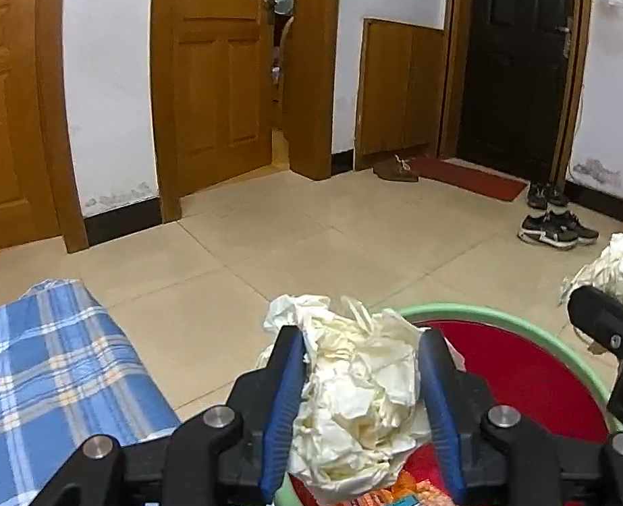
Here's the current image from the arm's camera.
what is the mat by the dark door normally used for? it's normally used for wiping your shoes when you come in.
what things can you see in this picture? there's crumpled cream paper, a gripper, a red container with a green rim, a blue plaid cloth, some shoes, a red mat and a few doors.
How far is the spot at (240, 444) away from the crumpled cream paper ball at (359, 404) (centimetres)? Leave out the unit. 3.8
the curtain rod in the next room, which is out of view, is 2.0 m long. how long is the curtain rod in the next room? the curtain rod is 2.0 m long.
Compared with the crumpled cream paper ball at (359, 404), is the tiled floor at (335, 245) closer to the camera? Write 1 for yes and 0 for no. 0
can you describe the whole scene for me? a gripper is holding a wad of crumpled cream paper in a room with a pale tiled floor. below it is a round red container with a green rim, and a blue plaid cloth is off to the left. in the background there are wooden doors, a dark door and some shoes near a red mat.
